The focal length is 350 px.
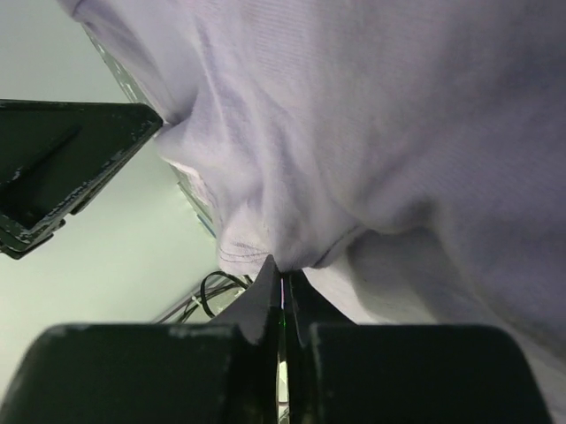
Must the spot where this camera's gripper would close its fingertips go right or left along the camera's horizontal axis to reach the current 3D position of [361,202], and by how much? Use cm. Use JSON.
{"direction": "right", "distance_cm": 1.8}

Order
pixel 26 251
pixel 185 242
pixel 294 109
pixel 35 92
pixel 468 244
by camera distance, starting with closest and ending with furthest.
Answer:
pixel 468 244, pixel 294 109, pixel 26 251, pixel 35 92, pixel 185 242

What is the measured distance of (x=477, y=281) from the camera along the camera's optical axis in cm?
6.2

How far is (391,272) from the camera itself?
0.320 feet

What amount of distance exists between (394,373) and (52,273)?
25.41 inches

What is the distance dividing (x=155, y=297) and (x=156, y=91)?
24.61 inches

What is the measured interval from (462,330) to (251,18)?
7.1 centimetres

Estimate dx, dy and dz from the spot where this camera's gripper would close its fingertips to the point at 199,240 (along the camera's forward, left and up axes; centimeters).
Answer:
(56.3, 17.7, -3.2)

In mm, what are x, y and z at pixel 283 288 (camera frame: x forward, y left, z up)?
(107, 1, -22)

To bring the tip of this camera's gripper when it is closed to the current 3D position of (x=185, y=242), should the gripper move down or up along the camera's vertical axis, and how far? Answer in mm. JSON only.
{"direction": "down", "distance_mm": 34}

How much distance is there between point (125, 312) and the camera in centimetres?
69.5

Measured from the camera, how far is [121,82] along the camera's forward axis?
38.5 cm

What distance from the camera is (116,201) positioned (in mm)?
540

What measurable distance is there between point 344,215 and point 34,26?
1.443ft

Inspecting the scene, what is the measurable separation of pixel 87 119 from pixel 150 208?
44.9cm

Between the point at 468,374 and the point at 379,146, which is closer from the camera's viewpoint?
the point at 468,374

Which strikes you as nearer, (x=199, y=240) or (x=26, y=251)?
(x=26, y=251)

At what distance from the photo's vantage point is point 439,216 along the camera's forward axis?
6.2cm

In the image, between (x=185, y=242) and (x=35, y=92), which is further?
(x=185, y=242)

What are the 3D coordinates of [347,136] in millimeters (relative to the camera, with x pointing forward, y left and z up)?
(71, -12, 16)

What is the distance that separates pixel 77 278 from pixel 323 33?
64.6cm

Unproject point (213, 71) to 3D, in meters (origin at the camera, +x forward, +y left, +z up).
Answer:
(0.097, 0.021, 0.041)

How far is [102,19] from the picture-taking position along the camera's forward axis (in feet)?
0.570

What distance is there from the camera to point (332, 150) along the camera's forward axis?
0.077 m

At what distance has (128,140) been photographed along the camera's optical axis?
171 millimetres

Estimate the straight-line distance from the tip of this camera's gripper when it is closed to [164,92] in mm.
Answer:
108

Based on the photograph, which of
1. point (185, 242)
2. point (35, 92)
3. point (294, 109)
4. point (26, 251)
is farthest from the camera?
point (185, 242)
